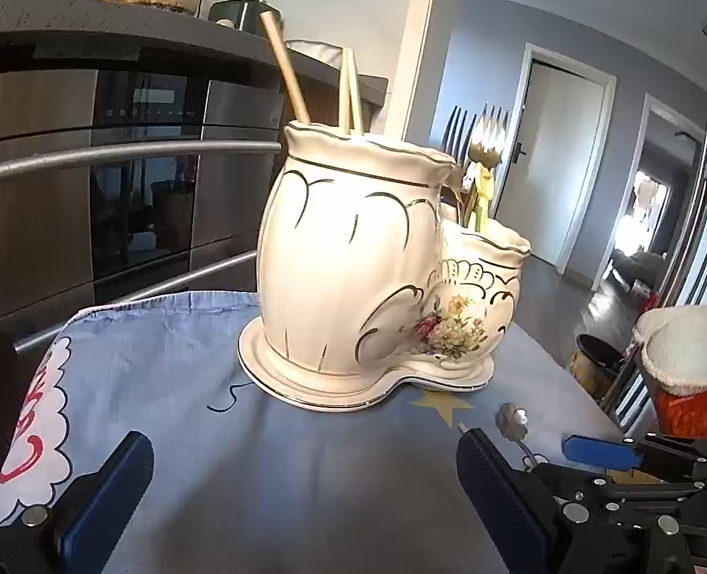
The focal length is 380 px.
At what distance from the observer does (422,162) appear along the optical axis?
0.155 meters

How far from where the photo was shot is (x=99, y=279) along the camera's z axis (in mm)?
439

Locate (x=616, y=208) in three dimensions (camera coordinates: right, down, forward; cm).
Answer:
(251.9, -82.2, 291.5)

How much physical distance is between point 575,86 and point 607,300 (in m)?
2.095

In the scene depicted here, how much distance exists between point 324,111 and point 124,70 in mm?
516

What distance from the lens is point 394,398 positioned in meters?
0.240

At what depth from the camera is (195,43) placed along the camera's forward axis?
401 mm

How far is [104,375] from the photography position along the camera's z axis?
0.558ft

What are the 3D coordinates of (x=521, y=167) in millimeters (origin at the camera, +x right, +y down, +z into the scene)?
(1691, -1219, 3401)

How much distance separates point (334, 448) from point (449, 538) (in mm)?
77

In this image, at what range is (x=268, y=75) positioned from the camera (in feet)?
2.062

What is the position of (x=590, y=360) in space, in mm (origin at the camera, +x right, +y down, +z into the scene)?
(715, 190, 954)

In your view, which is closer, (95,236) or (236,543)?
(236,543)

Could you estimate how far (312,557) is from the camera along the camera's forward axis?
125mm

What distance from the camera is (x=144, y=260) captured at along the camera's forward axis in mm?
510

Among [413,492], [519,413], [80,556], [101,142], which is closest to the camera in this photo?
[80,556]

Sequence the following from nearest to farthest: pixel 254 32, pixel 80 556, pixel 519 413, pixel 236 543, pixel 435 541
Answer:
pixel 80 556, pixel 236 543, pixel 435 541, pixel 519 413, pixel 254 32

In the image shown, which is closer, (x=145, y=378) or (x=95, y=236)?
(x=145, y=378)

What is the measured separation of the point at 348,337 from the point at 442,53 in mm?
1253

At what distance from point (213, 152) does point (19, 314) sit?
1.159 ft

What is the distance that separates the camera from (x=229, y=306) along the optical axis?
0.273 meters

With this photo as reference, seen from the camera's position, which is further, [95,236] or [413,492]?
[95,236]

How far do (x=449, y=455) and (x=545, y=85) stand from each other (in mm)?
4010
